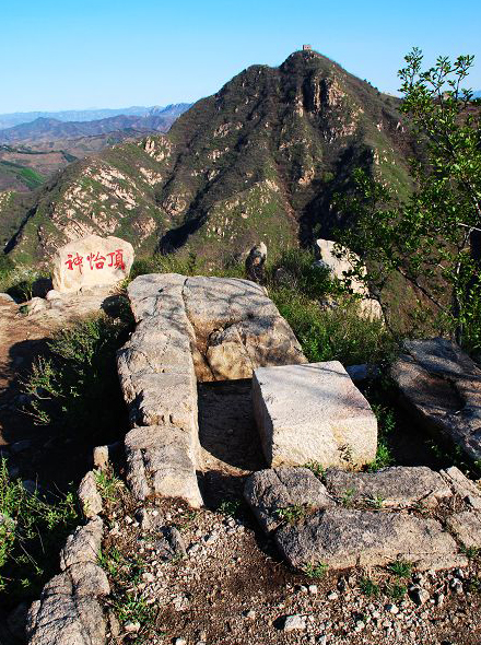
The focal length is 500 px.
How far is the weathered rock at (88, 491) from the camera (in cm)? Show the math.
Edge pixels: (85, 474), (95, 516)
Actual size ~ 29.5 cm
Apparent size = sqrt((95 - 85)**2 + (516 - 474)**2) = 43 px
Depth = focal length * actual size / apparent size = 500 * 29.5 / 43 = 343.0 cm
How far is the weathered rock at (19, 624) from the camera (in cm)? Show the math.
Edge pixels: (20, 604), (17, 644)
Actual size ~ 23.8 cm
Apparent size = sqrt((20 - 17)**2 + (644 - 604)**2) = 40 px
Depth = focal length * actual size / apparent size = 500 * 23.8 / 40 = 297.5 cm
